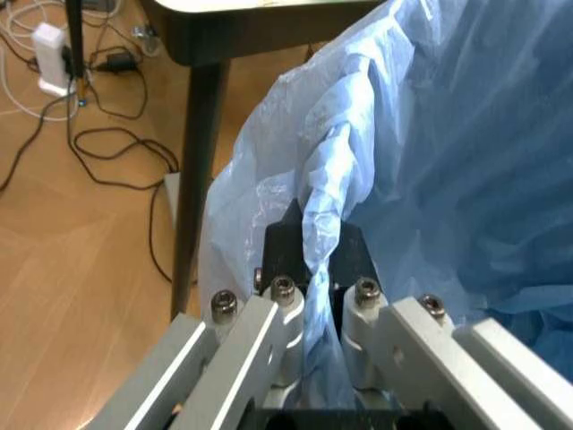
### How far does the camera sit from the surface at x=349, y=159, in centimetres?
11.2

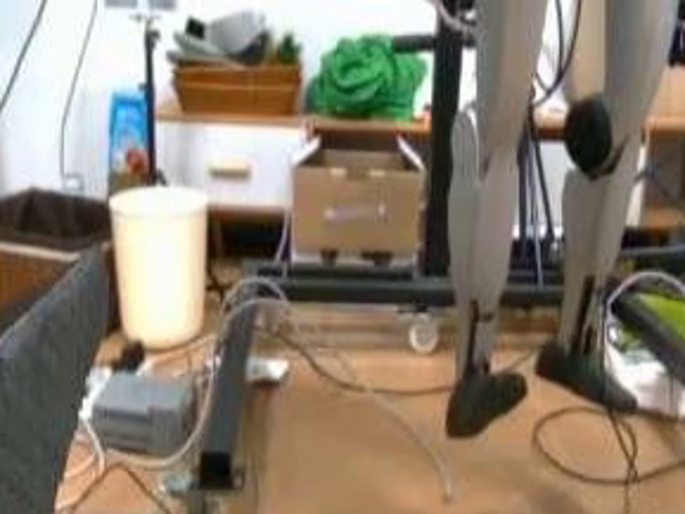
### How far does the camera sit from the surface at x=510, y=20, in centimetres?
102.8

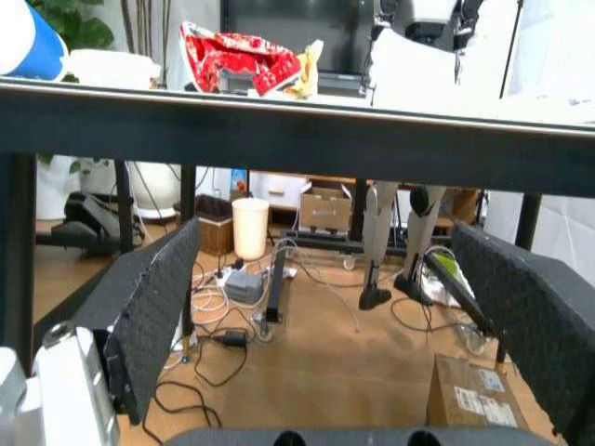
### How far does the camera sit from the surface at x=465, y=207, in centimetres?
235.1

